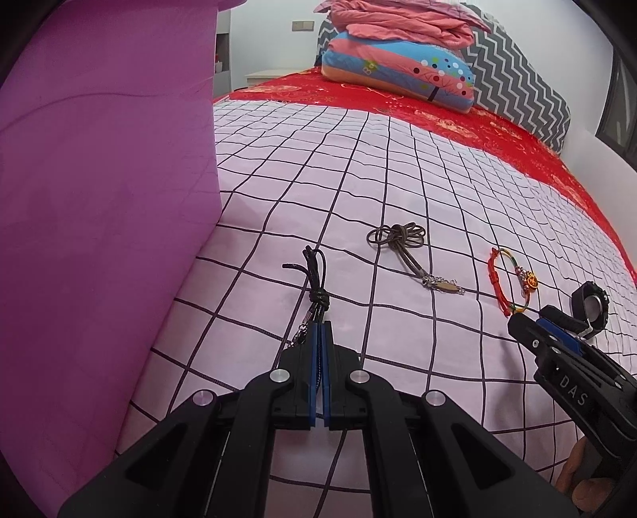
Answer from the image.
Prompt: From where the camera stands, is the point at 409,145 or the point at 448,240 closer?
Response: The point at 448,240 is closer.

Prompt: If you measured straight from the point at 204,270 to the point at 409,145 with a ruler, what would you get? Give it in meters. Roughly is fine.
Response: I'd say 0.37 metres.

Prompt: Is it the point at 296,238 or the point at 351,346 that's closer to the camera?
Response: The point at 351,346 is nearer.

